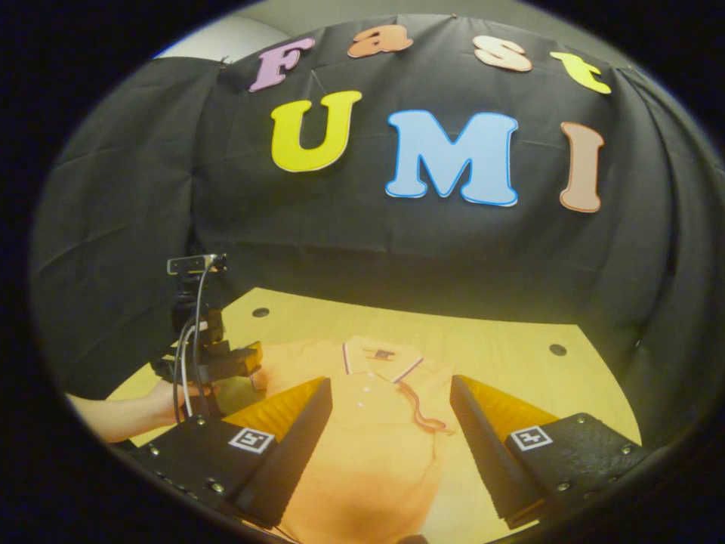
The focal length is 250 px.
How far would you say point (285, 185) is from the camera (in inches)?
27.86

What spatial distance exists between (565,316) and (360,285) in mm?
671

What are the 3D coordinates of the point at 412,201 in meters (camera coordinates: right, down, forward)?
(0.131, -0.217, 0.614)

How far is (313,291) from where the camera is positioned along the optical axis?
2.655ft

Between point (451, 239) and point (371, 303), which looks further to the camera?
point (371, 303)

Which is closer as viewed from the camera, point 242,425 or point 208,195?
point 242,425

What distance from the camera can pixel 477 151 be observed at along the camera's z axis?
1.654 ft

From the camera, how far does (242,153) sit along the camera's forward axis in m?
0.692

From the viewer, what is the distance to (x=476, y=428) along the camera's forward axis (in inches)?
3.20

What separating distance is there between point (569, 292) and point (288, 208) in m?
0.928

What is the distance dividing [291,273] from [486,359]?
0.668 meters

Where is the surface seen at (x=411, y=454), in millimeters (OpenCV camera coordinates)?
(62, 309, 255)

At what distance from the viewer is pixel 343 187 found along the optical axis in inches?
26.07

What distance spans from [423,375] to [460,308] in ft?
1.044

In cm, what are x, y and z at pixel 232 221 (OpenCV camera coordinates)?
(-49.6, -21.6, 80.4)

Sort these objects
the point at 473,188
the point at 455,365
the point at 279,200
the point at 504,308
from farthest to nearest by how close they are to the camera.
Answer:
the point at 279,200 > the point at 504,308 > the point at 473,188 > the point at 455,365

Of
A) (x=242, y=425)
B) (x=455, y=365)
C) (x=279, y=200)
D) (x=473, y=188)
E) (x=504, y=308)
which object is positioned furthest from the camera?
(x=279, y=200)

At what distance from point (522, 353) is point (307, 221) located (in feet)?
2.405

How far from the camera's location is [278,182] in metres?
0.709

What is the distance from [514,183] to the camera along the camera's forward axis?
495mm

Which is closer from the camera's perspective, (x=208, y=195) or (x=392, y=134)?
(x=392, y=134)

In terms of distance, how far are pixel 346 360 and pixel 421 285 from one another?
337 millimetres

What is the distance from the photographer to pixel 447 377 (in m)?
0.401
